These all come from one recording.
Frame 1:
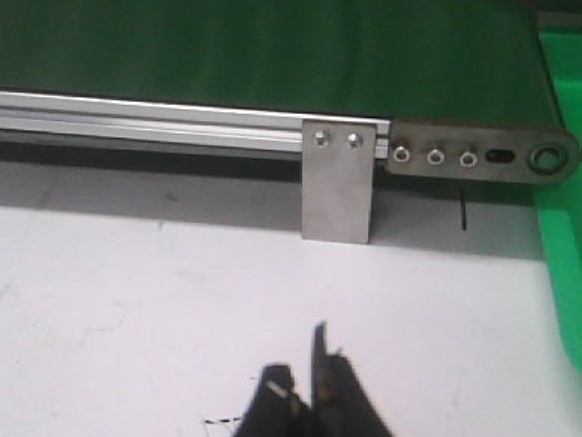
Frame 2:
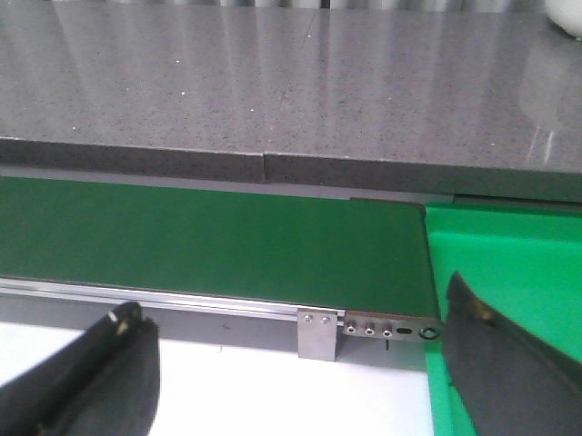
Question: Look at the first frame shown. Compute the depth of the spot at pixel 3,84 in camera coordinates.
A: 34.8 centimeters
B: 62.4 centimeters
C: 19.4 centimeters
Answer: A: 34.8 centimeters

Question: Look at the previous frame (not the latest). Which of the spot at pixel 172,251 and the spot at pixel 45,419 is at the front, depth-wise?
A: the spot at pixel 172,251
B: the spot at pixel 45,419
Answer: B: the spot at pixel 45,419

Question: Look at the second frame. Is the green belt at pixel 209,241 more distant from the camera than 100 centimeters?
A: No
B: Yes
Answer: A: No

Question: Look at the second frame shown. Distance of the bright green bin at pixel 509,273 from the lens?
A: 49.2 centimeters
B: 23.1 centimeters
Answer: A: 49.2 centimeters

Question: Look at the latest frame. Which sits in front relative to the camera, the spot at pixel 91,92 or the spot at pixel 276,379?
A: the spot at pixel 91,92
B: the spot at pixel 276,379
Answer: B: the spot at pixel 276,379

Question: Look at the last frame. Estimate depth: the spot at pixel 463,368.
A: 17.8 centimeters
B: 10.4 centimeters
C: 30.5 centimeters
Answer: B: 10.4 centimeters

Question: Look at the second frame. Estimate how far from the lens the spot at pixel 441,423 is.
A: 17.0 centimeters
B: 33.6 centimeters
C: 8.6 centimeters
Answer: B: 33.6 centimeters

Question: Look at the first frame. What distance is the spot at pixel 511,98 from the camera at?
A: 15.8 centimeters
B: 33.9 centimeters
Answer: B: 33.9 centimeters

